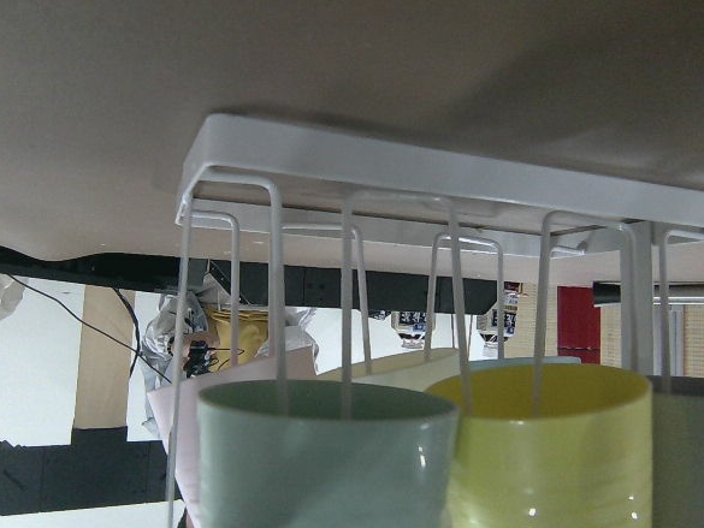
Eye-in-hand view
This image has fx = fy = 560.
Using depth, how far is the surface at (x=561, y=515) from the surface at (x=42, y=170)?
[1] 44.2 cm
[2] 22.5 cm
2
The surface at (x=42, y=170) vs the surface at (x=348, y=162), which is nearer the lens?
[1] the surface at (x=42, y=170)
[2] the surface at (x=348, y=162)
2
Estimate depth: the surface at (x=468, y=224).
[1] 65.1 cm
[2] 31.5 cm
2
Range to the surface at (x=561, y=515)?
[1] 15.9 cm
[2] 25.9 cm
1
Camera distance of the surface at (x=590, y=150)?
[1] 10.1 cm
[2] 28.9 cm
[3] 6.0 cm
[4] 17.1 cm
4
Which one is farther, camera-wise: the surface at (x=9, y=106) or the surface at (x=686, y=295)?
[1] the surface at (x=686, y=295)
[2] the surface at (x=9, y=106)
1
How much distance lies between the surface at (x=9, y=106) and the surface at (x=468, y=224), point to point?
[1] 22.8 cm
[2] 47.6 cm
1
